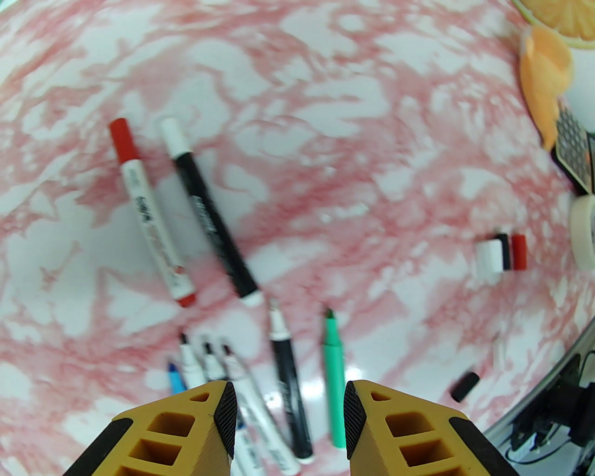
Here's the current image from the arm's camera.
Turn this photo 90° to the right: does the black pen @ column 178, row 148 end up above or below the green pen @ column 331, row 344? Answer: above
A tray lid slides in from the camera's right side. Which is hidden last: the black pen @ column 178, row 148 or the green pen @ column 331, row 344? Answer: the black pen
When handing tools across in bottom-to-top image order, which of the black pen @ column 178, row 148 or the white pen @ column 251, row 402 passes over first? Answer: the white pen
